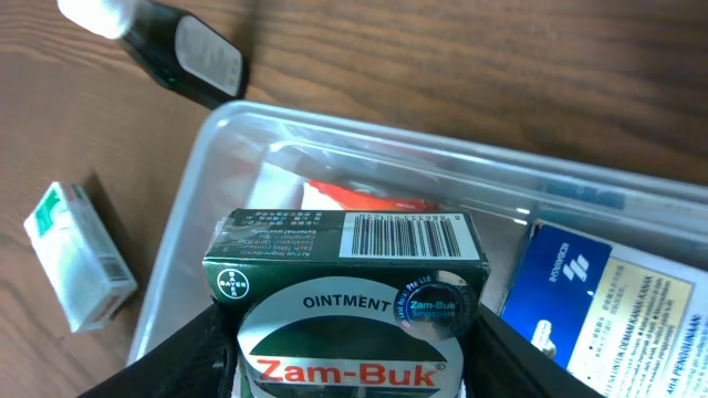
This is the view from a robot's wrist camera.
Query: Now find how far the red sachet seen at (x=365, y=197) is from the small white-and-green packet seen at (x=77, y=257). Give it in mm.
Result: roughly 239 mm
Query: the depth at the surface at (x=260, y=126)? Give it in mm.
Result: roughly 142 mm
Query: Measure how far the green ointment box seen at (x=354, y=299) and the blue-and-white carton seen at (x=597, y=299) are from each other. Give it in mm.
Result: roughly 121 mm
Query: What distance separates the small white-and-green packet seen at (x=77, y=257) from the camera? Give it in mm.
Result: roughly 274 mm
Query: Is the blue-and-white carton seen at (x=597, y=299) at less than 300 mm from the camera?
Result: yep
